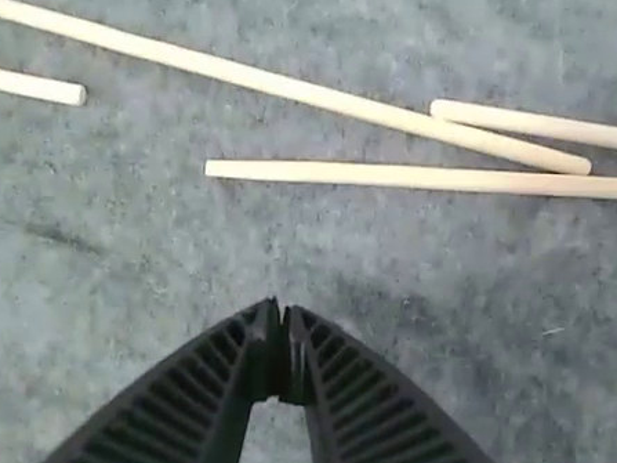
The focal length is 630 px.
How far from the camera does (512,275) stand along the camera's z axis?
0.160 metres

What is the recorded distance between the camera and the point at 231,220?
0.164 metres

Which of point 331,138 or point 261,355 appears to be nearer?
point 261,355

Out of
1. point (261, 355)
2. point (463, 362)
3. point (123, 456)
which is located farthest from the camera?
point (463, 362)

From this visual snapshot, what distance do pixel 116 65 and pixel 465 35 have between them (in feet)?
0.325

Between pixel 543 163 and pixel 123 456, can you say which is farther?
pixel 543 163

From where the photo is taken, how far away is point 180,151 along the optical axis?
6.64 inches

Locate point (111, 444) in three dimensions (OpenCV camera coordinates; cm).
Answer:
(-2.8, 3.0, 9.0)

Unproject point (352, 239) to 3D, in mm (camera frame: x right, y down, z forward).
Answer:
(11, 2, 162)

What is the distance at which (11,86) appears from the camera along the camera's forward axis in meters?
0.171

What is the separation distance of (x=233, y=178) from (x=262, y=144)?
0.013 meters

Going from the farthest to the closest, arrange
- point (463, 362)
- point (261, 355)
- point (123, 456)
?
1. point (463, 362)
2. point (261, 355)
3. point (123, 456)

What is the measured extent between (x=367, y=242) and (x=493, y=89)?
0.184 feet

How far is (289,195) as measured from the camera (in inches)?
6.51

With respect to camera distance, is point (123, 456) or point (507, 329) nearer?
point (123, 456)

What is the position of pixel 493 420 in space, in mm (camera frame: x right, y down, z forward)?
(44, 45, 151)

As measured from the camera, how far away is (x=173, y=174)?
0.167m

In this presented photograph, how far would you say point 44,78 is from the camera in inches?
6.83

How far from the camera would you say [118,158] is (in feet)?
0.552

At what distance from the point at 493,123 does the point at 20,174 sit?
12.8 cm

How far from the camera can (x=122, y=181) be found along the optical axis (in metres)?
0.167

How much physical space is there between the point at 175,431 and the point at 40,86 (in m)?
0.117

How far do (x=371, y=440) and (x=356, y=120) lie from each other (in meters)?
0.099
